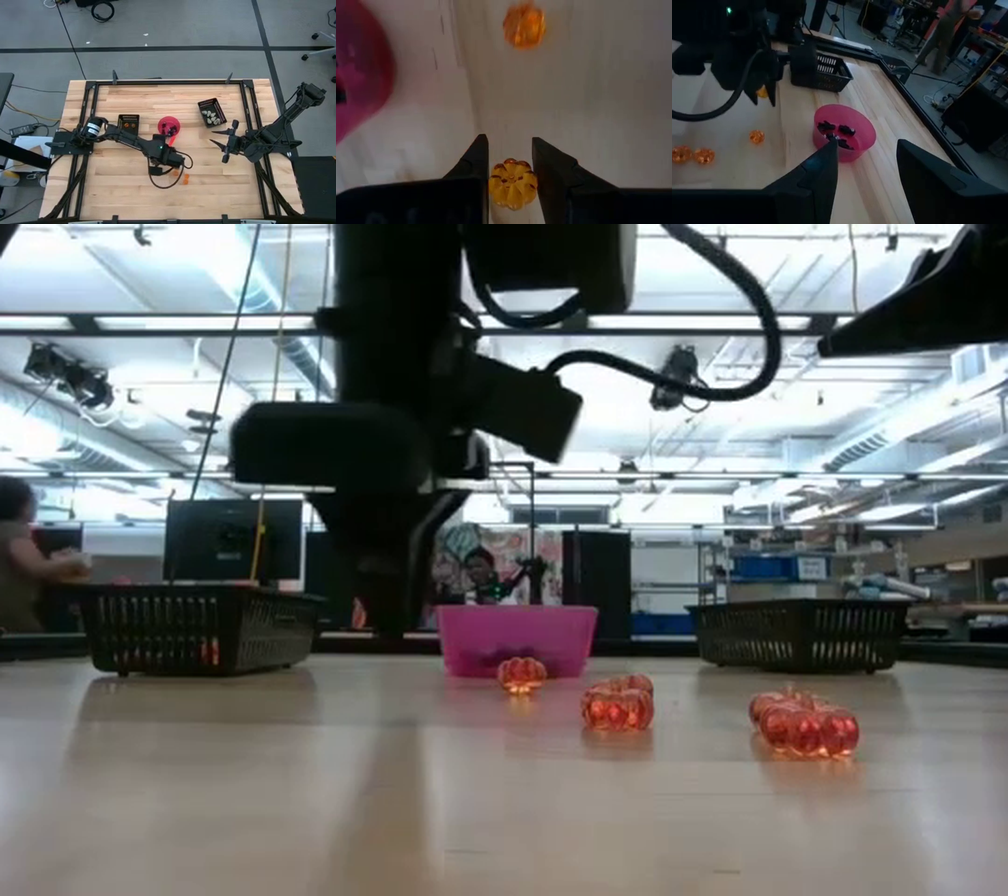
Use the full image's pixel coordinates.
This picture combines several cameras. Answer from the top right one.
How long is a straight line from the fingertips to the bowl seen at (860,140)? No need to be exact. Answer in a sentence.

The bowl seen at (860,140) sits 30 cm from the gripper's fingertips.

